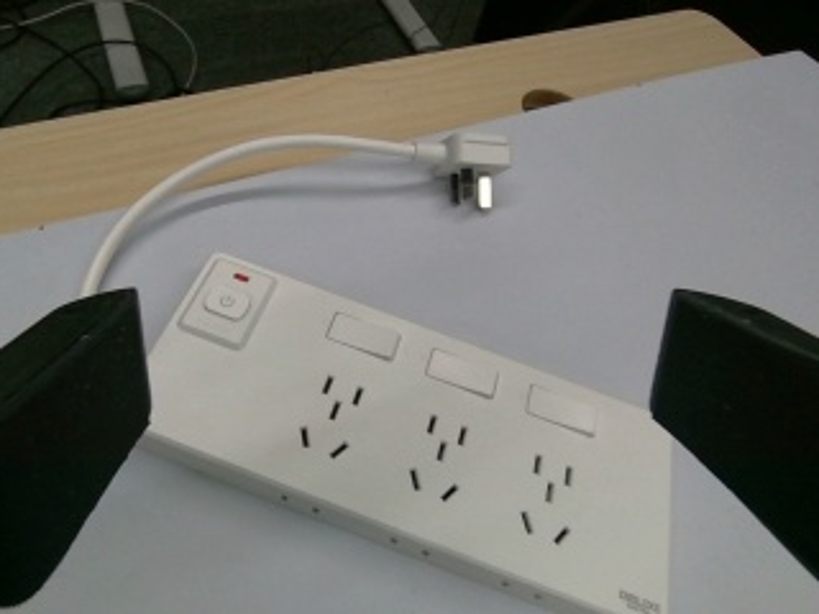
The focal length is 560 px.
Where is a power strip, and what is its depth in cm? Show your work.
Pixel: (385, 428)
Edges: (158, 343), (667, 536)
Apparent size = sqrt((667 - 158)^2 + (536 - 343)^2) = 544 px
Physical size ≈ 20.9 cm
Distance = focal length * physical size / apparent size = 560 * 20.9 / 544 = 21.5 cm
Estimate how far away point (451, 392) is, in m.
0.226
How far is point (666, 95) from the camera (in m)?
0.397
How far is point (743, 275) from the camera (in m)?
0.318
